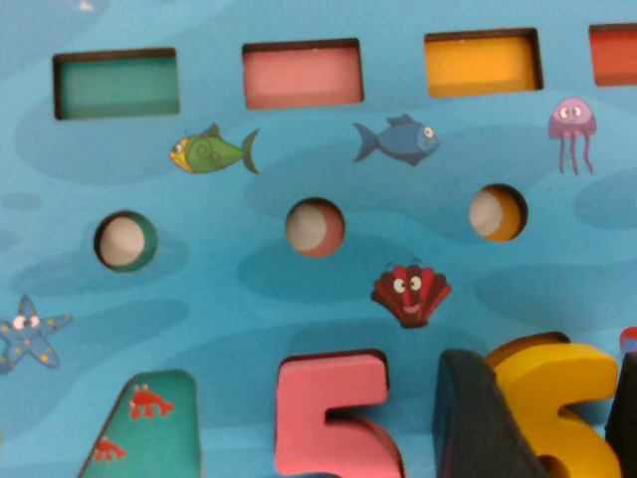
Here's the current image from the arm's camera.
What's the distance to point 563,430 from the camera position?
10.5 cm.

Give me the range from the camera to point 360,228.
11.8 cm.

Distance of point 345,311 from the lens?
11.7 cm.

